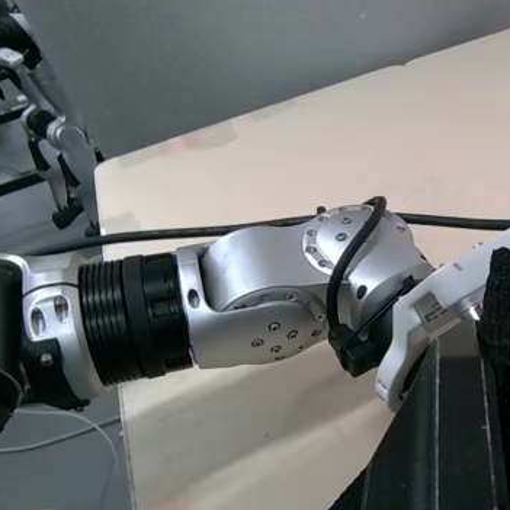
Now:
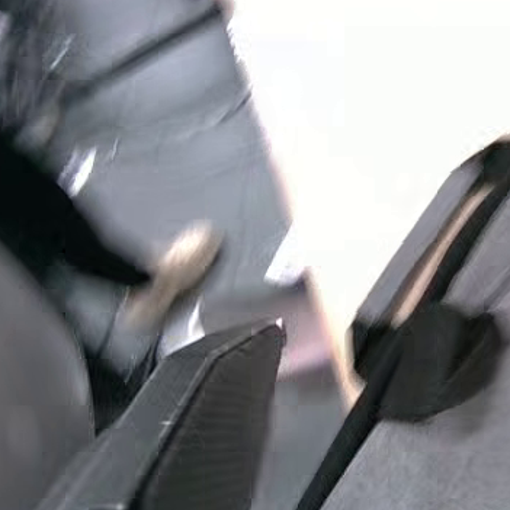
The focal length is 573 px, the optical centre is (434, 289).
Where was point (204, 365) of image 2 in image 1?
on the gripper
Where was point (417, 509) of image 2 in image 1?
out of view
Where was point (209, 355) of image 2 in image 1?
on the gripper
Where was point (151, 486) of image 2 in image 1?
on the gripper
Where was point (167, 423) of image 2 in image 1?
on the gripper
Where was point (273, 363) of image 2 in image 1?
on the gripper
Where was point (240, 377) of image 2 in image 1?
on the gripper
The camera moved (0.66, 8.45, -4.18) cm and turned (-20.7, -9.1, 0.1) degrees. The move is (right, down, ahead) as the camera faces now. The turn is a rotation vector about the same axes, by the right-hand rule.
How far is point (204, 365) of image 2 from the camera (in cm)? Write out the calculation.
Same point in image 1: it moves with the camera, so can't triangulate
Estimated depth ≈ 7.2 cm
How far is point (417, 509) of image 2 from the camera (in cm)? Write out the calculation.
Same point in image 1: out of view, so can't triangulate
Estimated depth ≈ 20.0 cm
